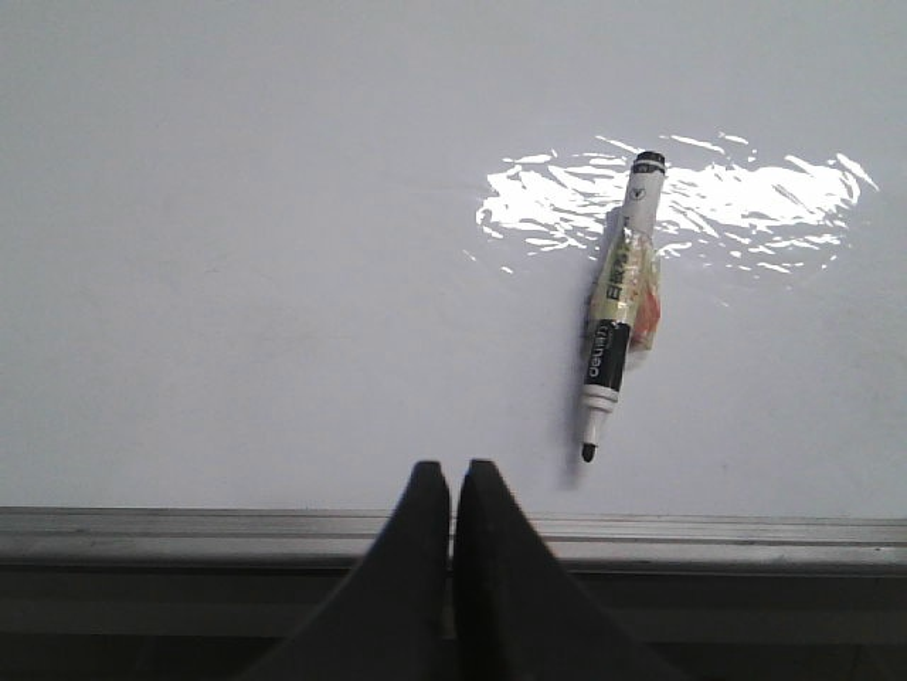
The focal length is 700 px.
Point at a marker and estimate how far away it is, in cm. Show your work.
Pixel: (621, 284)
Opposite edges: (585, 421), (655, 152)
Size in the image = sqrt((655 - 585)^2 + (421 - 152)^2) = 278 px
Physical size: about 12.1 cm
Distance = focal length * physical size / size in the image = 700 * 12.1 / 278 = 30.5 cm
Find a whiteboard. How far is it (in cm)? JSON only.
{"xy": [301, 227], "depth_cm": 32.0}
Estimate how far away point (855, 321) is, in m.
0.32
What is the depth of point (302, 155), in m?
0.33
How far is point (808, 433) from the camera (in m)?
0.30
